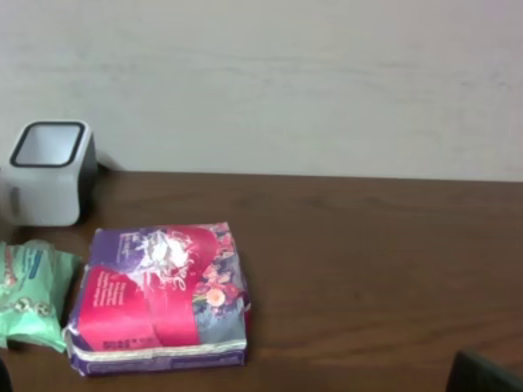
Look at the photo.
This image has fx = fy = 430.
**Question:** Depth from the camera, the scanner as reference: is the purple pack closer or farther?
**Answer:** closer

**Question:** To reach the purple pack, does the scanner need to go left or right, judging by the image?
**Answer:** right

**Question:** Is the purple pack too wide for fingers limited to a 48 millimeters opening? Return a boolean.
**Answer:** True

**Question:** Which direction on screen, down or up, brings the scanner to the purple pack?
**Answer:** down

